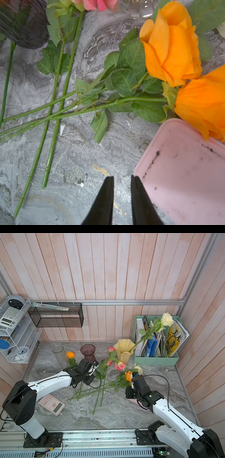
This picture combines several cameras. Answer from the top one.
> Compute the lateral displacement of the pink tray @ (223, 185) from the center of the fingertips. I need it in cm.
Right by 9.5 cm.
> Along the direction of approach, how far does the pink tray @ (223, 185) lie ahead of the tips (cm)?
1.6 cm.
